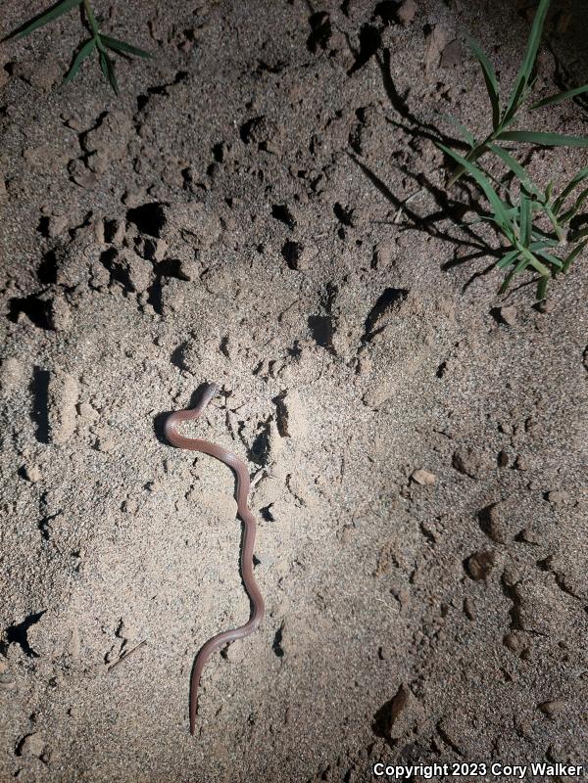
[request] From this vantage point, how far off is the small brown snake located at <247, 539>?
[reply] 28.2 centimeters.
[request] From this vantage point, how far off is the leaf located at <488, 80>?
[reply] 22.2 centimeters.
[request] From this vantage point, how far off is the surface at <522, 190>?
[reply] 24.5 centimeters.
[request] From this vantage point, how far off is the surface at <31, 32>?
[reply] 22.3 centimeters.
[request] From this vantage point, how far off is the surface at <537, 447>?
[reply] 26.5 centimeters.
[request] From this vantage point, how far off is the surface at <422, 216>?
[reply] 25.1 centimeters.
